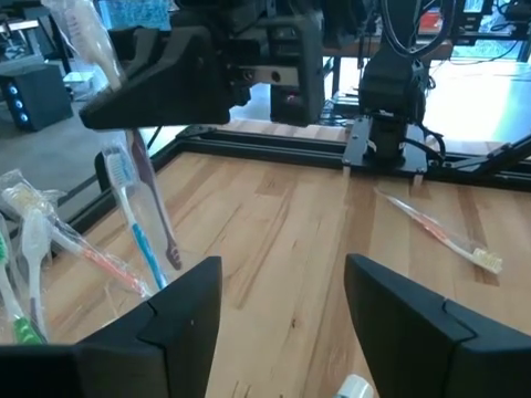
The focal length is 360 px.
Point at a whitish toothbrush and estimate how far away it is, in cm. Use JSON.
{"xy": [37, 228], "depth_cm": 22.0}
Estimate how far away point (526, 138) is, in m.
0.488
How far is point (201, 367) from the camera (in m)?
0.080
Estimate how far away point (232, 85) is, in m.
0.219
